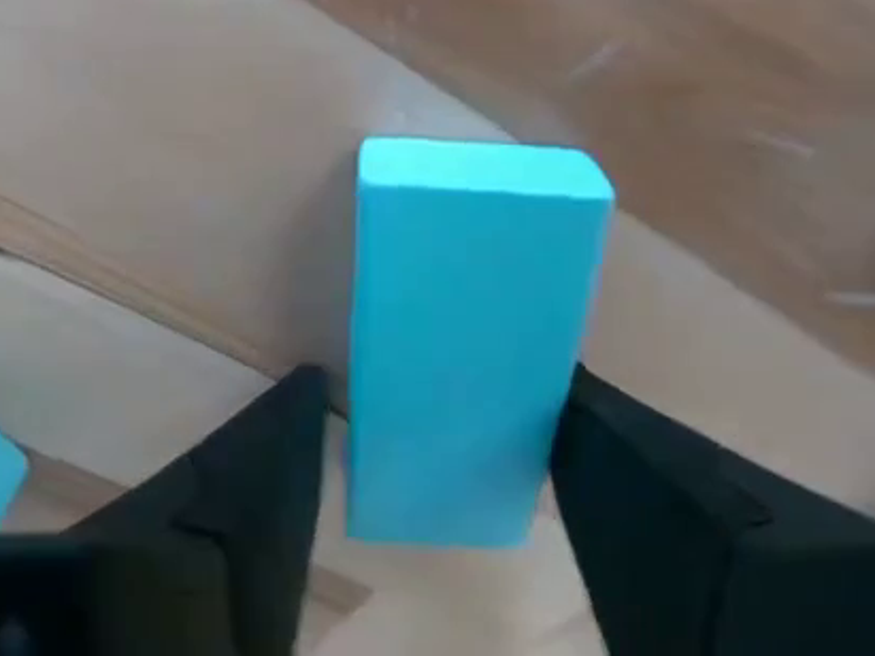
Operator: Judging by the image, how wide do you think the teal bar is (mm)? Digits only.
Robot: 29
